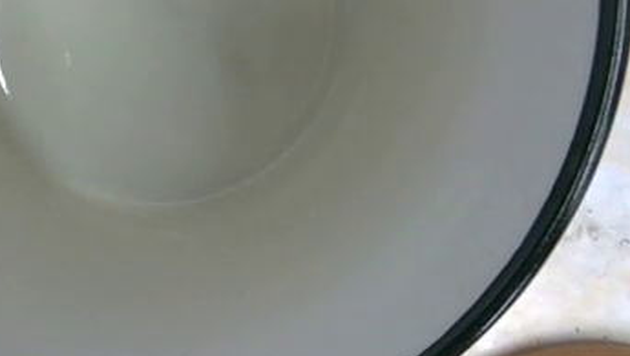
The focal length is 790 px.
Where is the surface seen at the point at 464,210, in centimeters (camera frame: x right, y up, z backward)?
(1.7, -0.4, -10.0)

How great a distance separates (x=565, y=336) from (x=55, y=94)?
5.23 inches

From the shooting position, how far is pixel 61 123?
0.533ft

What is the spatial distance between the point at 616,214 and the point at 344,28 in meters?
0.081

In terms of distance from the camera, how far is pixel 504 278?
0.090 m

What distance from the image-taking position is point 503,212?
9.6cm

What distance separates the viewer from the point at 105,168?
0.167 m

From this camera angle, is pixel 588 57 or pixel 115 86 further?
pixel 115 86

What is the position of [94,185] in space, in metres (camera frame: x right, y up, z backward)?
(-0.048, -0.001, -0.167)

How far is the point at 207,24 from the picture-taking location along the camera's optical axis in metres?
0.164

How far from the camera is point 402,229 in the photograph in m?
0.106

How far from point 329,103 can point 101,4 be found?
5.0 centimetres

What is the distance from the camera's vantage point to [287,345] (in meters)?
0.096

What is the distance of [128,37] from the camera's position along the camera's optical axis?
0.531 ft

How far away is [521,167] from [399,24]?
0.042m

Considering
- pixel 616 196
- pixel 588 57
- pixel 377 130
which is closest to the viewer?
pixel 588 57

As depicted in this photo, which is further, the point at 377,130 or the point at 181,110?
the point at 181,110

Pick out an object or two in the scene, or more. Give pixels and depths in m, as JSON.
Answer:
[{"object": "white mug", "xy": [159, 112], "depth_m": 0.166}]
